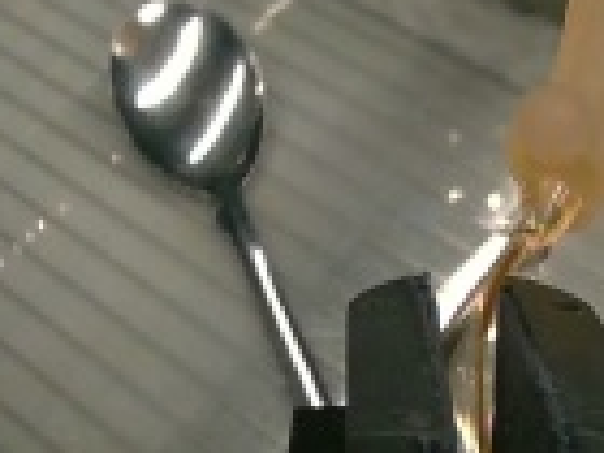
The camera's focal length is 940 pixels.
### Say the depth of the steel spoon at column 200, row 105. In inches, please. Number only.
8.8

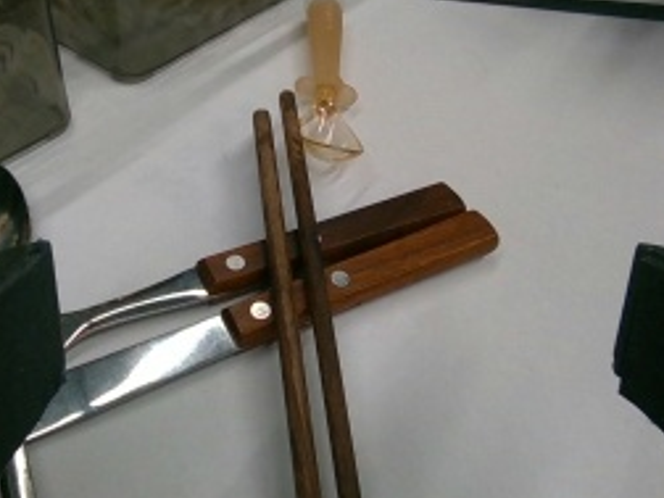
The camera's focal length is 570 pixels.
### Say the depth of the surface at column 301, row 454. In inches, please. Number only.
5.6

